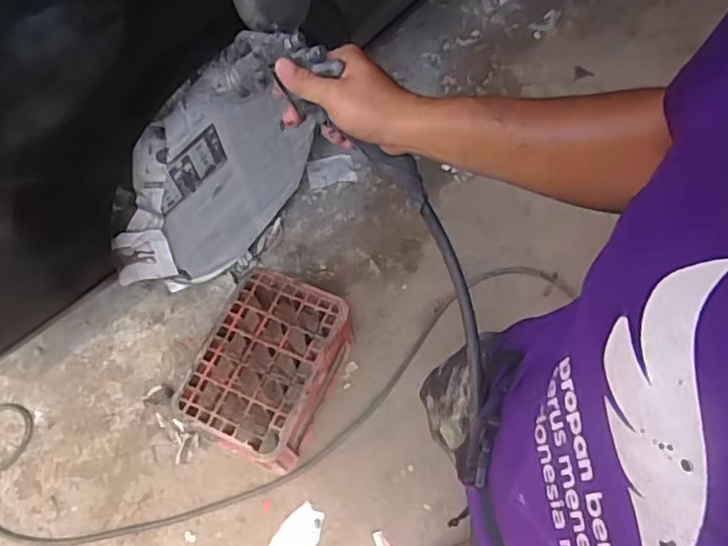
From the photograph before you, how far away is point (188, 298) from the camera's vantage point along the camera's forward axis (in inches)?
64.16

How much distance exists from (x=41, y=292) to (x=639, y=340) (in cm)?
121.1

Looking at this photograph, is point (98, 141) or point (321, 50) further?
point (98, 141)

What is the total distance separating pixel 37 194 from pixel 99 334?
66.6cm

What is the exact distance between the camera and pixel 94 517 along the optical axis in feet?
4.594

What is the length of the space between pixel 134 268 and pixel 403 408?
28.97 inches

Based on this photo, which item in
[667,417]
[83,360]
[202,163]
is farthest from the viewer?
[83,360]

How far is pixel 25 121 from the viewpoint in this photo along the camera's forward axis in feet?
2.966

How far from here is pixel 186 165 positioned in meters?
1.248

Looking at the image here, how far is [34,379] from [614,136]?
1.581 meters

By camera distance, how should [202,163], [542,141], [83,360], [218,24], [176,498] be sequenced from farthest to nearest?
[83,360], [176,498], [202,163], [218,24], [542,141]

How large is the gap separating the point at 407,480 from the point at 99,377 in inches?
33.67

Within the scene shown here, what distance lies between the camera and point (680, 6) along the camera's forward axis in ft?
6.307

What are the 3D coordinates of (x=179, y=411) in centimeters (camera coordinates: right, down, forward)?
(-40.6, 30.4, 126.6)

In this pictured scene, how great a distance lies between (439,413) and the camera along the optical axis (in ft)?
2.612

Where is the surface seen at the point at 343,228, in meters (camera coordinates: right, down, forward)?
(-0.061, -0.132, 1.720)

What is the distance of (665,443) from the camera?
0.246 metres

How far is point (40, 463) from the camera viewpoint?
1.456m

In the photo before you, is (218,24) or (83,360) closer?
(218,24)

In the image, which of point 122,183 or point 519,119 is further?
point 122,183

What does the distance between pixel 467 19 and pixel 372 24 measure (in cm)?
60.0

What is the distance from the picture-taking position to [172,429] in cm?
144.8

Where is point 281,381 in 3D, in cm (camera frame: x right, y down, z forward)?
(-18.5, 24.3, 130.1)
